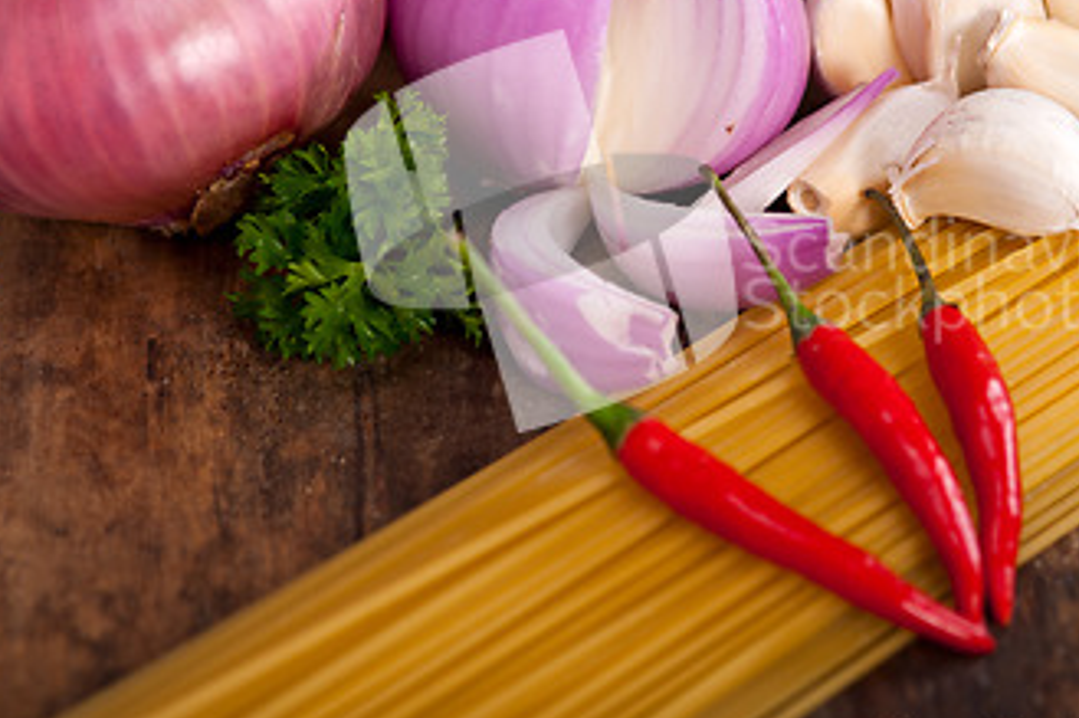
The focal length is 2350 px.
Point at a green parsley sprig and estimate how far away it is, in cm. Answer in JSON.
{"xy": [326, 244], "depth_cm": 30.8}
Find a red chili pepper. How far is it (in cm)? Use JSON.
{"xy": [739, 499], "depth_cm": 28.3}
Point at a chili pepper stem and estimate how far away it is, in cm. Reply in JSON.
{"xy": [549, 352], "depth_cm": 29.1}
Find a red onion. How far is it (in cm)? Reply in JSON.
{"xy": [614, 14], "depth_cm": 31.7}
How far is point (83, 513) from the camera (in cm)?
29.7
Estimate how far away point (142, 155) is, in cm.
30.0
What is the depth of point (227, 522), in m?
0.30
